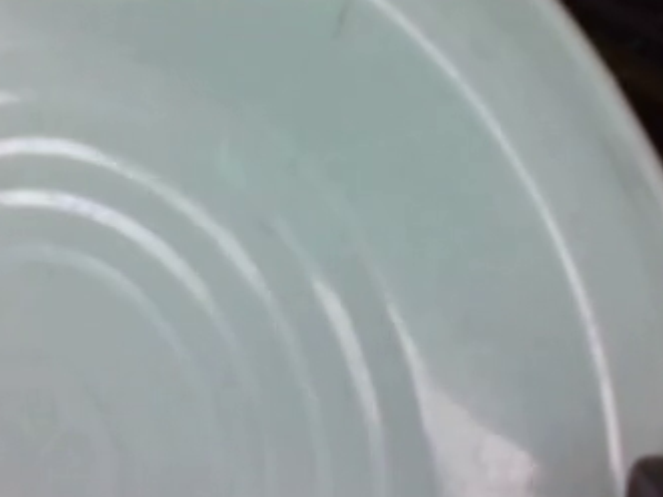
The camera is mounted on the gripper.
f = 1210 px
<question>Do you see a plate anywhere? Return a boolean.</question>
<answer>True</answer>
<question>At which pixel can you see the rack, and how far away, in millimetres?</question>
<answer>There isn't a rack in this view.</answer>
